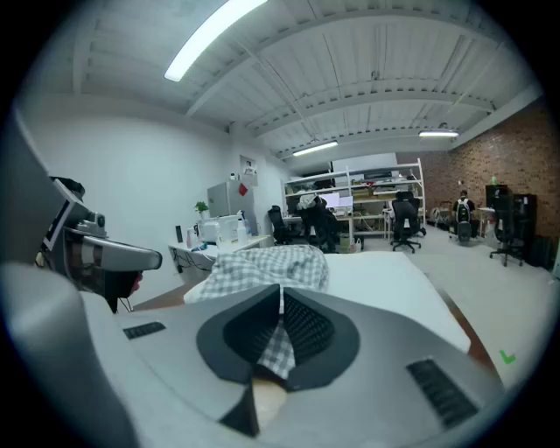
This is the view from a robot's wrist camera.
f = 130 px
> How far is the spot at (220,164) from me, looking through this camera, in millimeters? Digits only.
2041
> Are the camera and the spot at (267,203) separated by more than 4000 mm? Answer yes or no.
no
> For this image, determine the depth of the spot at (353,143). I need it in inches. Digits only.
124.0
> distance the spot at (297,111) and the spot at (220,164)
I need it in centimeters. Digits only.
156.8
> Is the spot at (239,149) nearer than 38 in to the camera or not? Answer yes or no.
no
